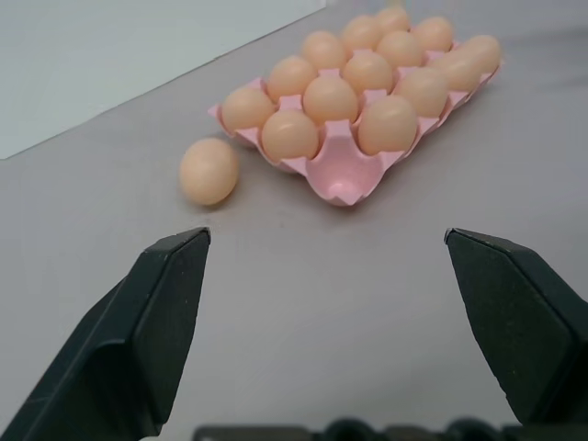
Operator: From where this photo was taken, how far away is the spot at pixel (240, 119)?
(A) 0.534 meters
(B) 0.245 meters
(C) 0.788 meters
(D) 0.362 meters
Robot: B
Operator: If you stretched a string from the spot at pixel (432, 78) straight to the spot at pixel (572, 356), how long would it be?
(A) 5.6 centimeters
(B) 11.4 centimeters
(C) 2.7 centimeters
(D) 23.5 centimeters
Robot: D
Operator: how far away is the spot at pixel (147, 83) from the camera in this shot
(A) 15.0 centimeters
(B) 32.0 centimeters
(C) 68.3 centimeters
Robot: B
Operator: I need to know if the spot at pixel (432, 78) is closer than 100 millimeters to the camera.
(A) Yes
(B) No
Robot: B
